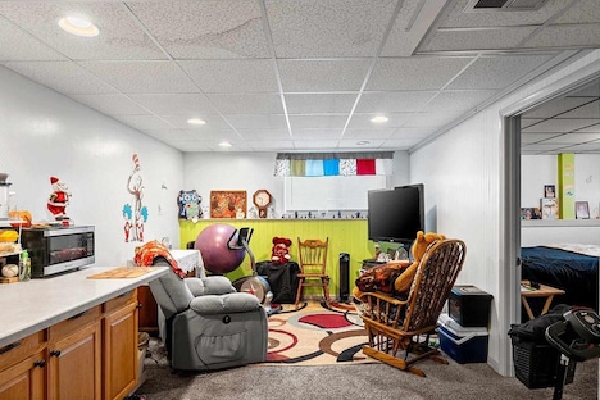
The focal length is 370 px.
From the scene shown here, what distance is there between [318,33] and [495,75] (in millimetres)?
1415

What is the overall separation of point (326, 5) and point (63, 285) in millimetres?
2169

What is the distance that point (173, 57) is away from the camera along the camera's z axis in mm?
2386

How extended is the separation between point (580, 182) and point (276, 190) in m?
5.30

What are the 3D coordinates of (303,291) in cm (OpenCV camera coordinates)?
(6, 143, 576)

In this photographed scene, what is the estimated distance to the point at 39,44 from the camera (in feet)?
7.27

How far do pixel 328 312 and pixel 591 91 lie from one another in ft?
12.3

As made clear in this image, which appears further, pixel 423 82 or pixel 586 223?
pixel 586 223

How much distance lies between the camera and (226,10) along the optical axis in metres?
1.82

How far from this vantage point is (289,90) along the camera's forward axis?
3.01 meters

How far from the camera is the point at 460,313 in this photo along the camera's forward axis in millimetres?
3256

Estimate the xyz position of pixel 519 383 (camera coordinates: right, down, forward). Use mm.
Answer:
(1717, 1434, 2804)

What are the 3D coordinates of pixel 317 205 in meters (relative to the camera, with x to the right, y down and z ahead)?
(0.30, 0.10, 6.08)

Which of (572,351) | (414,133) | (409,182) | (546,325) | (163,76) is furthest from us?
(409,182)

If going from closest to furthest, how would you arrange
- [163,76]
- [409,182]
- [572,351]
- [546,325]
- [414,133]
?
[572,351] < [546,325] < [163,76] < [414,133] < [409,182]

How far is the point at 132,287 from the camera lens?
2.30 metres

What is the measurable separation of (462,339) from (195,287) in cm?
249

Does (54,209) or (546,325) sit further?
(54,209)

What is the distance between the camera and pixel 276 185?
242 inches

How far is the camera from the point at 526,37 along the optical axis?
1.87 m

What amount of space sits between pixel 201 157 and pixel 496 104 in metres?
4.42

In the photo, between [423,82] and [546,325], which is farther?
[423,82]

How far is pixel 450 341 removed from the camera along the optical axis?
3339 mm
